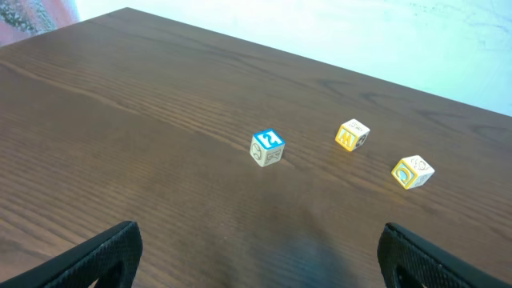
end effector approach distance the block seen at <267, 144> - 20.1 centimeters
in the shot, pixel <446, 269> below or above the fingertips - below
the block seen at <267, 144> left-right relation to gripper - right
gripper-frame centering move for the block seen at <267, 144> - 1.1 centimeters to the right; 6.1 centimeters down
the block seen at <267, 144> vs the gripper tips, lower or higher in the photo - higher
